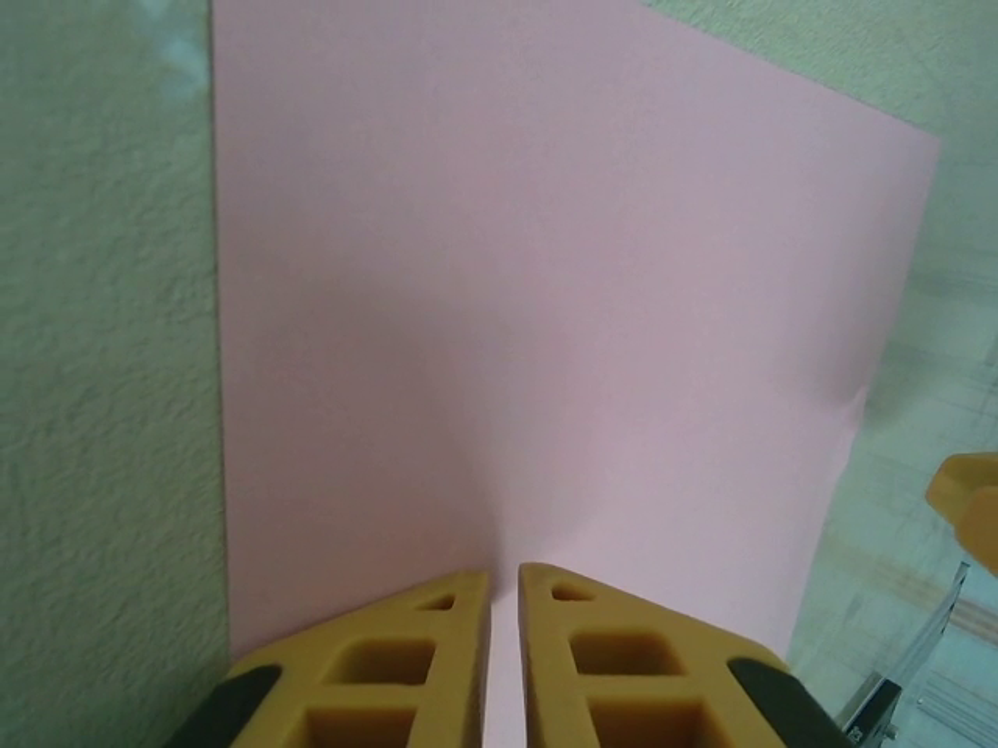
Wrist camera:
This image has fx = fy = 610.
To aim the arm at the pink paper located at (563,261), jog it 0.9 cm right and 4.9 cm up.
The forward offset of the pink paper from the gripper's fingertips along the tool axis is 1.2 cm.
